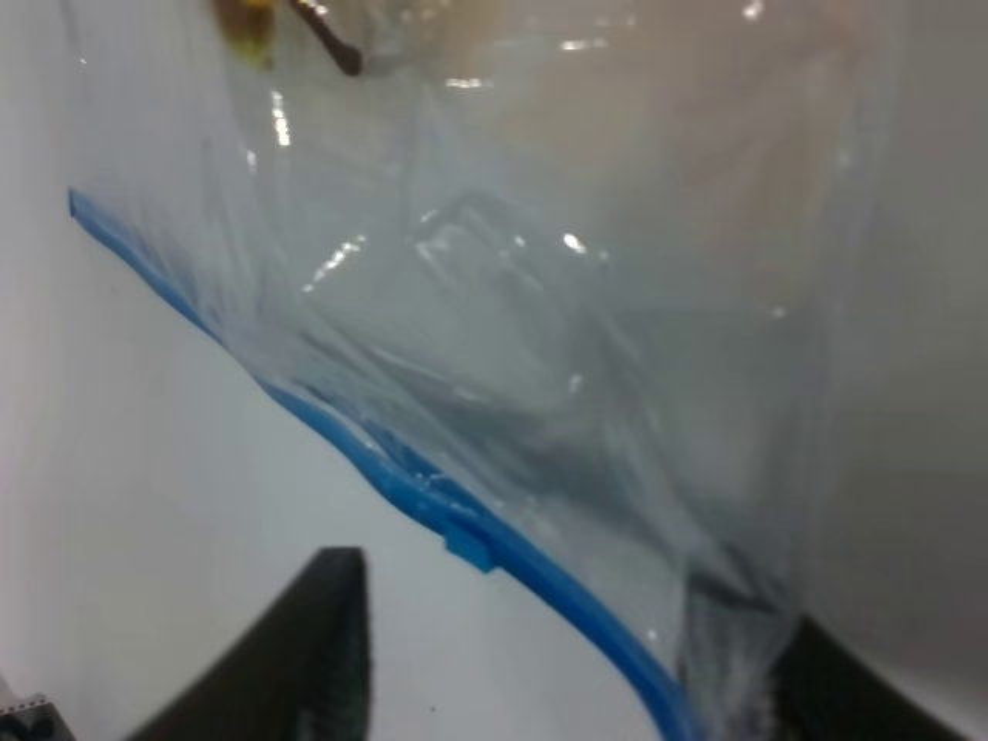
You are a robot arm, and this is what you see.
Along the gripper's forward direction, how far do the fingertips have left to the strip near (386, 463)? ~3.0 inches.
Is the strip near (386, 463) leftward or rightward of the gripper? Left.
